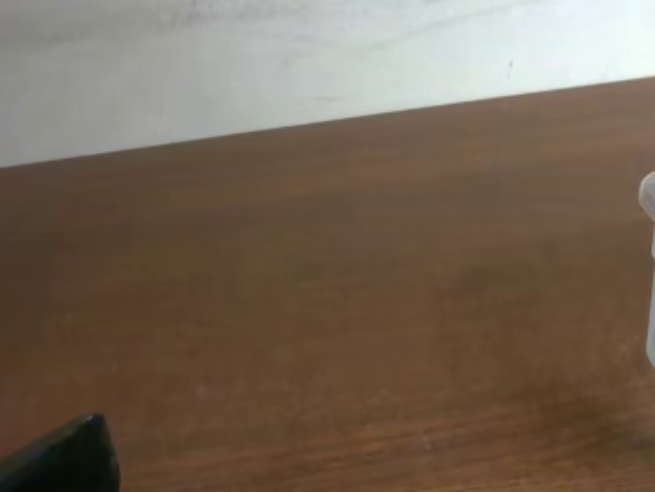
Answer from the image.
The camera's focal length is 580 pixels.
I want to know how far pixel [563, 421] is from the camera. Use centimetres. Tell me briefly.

Around 26.1 centimeters.

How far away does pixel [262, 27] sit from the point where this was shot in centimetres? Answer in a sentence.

The camera is 56.9 centimeters from pixel [262, 27].

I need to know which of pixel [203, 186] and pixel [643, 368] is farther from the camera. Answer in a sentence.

Pixel [203, 186] is deeper.

